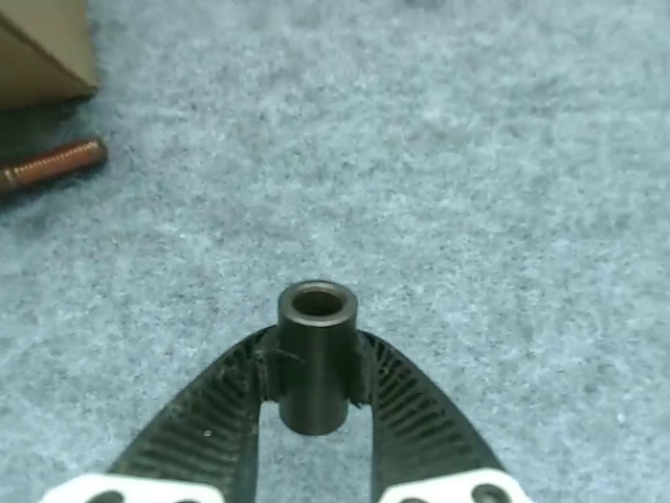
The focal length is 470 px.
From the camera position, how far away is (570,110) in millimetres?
160

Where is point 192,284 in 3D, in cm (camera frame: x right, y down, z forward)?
(-5.3, 1.1, 16.0)

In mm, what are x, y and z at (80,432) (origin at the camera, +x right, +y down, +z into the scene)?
(-90, 60, 159)

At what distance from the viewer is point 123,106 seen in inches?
6.47

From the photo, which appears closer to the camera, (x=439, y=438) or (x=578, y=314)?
(x=439, y=438)

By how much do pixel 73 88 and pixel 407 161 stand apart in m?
0.115

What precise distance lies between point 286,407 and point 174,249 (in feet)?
0.242

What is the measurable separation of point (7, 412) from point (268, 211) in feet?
0.367

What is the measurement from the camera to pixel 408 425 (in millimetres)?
91

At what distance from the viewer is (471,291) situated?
6.20 inches

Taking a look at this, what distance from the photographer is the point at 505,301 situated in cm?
15.7

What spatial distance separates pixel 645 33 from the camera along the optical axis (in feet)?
0.526

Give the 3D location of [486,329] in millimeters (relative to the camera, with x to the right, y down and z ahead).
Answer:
(46, 26, 157)

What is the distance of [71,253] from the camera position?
16.2 centimetres

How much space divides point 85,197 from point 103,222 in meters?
0.011

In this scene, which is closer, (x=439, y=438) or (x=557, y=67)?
(x=439, y=438)

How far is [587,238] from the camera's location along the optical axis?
15.7 centimetres

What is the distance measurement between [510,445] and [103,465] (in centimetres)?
13.5

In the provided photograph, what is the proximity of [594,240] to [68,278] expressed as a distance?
0.177 meters

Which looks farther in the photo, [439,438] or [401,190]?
[401,190]

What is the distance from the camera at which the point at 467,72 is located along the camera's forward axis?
0.161 metres
